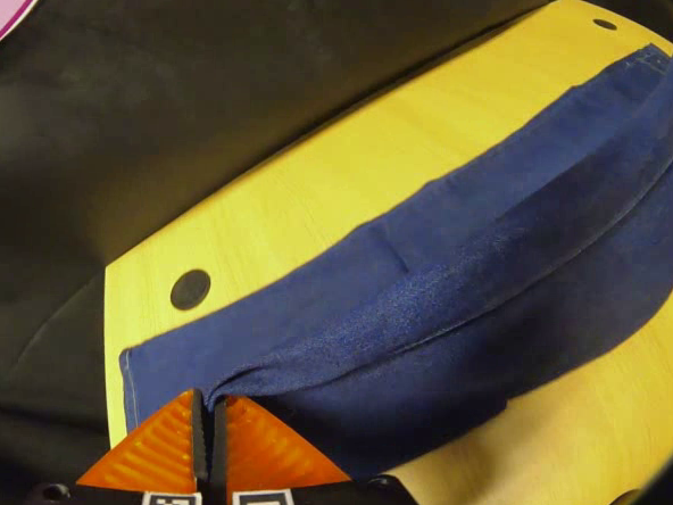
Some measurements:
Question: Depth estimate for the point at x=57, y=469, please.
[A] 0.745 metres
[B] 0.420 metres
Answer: B

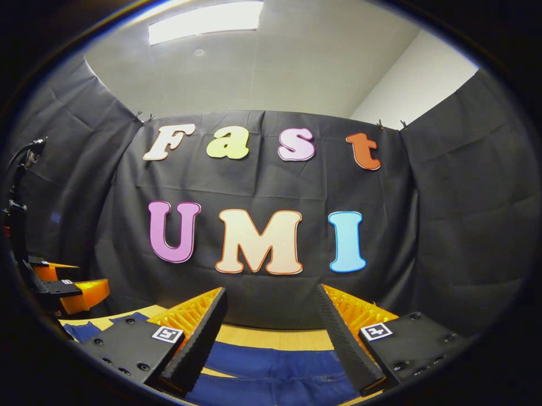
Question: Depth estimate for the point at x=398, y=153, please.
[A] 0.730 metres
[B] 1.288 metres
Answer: A

